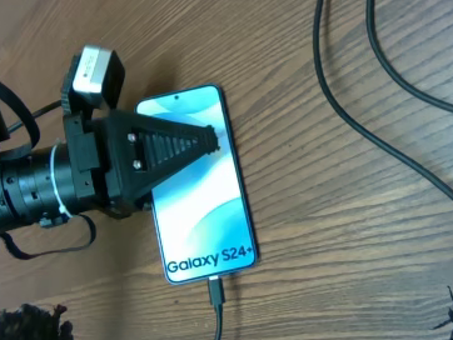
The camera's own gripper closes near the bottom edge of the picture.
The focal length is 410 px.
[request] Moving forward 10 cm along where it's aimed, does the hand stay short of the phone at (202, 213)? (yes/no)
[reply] Yes.
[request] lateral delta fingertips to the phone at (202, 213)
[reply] 49 mm to the left.
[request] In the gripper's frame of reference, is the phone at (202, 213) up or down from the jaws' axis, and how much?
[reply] 99 mm down.
